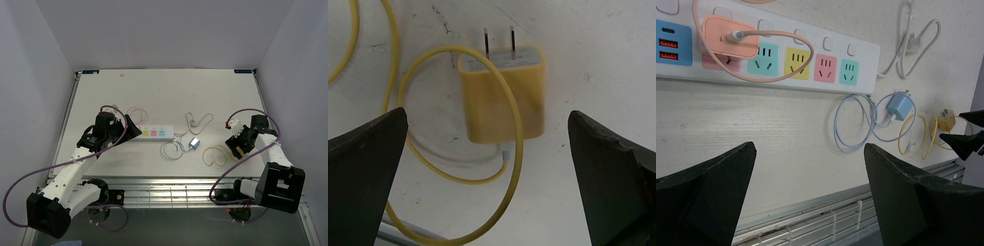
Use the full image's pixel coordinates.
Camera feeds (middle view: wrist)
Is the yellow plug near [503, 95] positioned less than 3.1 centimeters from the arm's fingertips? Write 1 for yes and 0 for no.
1

